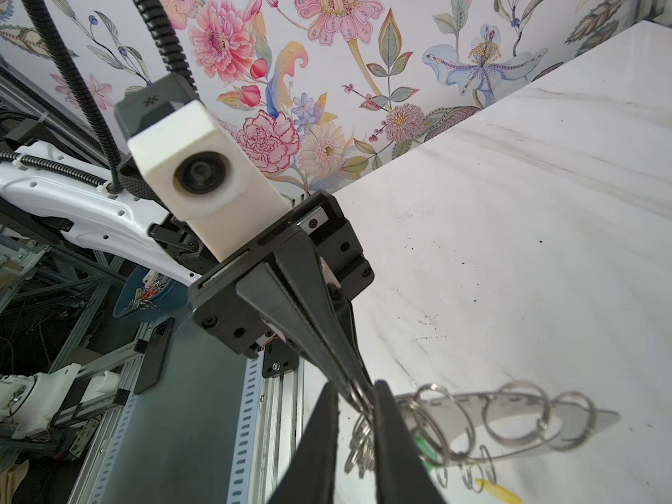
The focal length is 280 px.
> how far away is the surface at (190, 386) from the surface at (429, 41)
[millimetres] Roughly is fine. Use a full sentence.
The direct distance between the surface at (429, 41) and the surface at (190, 386) works out to 778 millimeters.
> Say the depth of the surface at (568, 58). [millimetres] Roughly is fine. Use a full sentence.
Along the camera's viewing axis, the surface at (568, 58) is 522 millimeters out.
> The surface at (429, 41) or the surface at (608, 117), which one's closer? Use a full sentence.
For the surface at (608, 117) versus the surface at (429, 41), closer to the camera is the surface at (608, 117).
> What distance separates the surface at (561, 479) from the camera, in millimetres? Roughly is fine. Use a full sentence.
The distance from the camera to the surface at (561, 479) is 250 millimeters.
> Find the distance between the surface at (269, 88) and the camera. [millimetres] Roughly is fine. Use a full sentence.
From the look of it, the surface at (269, 88) is 556 millimeters from the camera.
